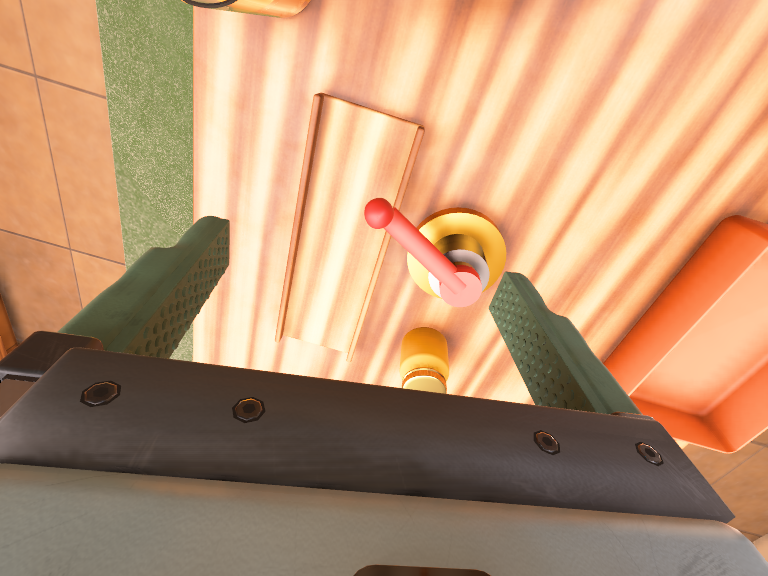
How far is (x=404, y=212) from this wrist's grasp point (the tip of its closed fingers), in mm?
207

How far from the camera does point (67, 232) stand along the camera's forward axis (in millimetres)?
1268

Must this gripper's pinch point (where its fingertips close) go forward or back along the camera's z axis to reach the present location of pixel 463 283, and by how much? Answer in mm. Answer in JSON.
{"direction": "forward", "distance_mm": 146}

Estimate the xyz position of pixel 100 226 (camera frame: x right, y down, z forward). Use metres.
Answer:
(-0.952, -0.206, 1.243)

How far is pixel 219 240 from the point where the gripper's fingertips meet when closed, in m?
0.057

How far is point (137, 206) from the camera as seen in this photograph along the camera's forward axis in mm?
1178

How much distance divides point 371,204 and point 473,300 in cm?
11.7

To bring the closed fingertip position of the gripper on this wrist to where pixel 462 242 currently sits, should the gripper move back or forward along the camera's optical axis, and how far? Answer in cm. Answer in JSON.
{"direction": "forward", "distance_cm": 16.8}

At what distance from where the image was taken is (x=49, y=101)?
104.6 centimetres

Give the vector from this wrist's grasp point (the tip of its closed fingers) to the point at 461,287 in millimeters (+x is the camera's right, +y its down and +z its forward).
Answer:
(68, 8, 146)

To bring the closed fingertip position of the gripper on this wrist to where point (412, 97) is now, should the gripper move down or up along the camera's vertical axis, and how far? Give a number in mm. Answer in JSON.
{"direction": "up", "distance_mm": 144}

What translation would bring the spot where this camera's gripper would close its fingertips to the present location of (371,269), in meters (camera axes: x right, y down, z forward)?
(-0.007, -0.010, 0.221)

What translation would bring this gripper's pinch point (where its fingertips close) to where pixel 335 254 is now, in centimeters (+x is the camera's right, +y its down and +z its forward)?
(-4.3, -2.5, 21.6)

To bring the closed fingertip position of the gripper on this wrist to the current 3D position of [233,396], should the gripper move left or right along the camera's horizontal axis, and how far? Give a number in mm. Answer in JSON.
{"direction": "left", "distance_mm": 18}

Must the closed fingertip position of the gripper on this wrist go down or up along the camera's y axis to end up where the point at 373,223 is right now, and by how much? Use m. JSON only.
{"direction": "up", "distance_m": 0.038}

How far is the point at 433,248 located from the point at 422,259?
0.012 metres

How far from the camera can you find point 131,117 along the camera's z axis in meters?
1.036

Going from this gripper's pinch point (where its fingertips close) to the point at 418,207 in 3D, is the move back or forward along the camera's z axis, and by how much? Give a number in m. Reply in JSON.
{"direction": "forward", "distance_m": 0.192}

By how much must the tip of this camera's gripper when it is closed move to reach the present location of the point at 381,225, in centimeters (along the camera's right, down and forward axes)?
(0.4, -3.6, 11.3)

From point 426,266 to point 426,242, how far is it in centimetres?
2.0
